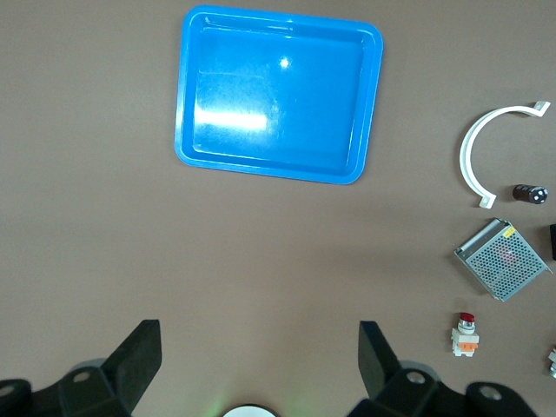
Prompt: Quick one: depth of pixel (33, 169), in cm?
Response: 63.1 cm

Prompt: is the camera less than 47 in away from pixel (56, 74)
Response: yes

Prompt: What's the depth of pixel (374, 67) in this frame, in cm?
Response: 55.2 cm

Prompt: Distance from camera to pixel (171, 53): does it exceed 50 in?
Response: no

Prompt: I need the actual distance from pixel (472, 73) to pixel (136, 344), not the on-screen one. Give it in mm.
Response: 653 mm

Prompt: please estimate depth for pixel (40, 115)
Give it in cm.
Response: 61.3 cm

